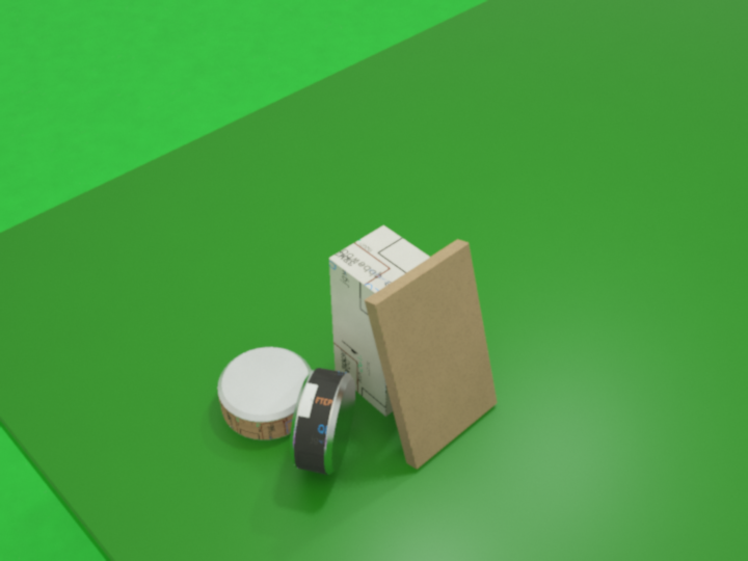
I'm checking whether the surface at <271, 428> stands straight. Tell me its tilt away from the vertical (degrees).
About 0°
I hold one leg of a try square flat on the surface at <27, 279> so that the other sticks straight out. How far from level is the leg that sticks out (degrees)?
About 90°
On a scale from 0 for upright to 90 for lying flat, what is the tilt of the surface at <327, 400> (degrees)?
About 77°
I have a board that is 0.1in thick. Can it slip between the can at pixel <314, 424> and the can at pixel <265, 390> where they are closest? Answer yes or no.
Yes
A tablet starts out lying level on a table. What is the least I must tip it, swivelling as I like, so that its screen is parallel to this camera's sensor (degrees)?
About 47°
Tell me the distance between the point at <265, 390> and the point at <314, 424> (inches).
About 3.6in
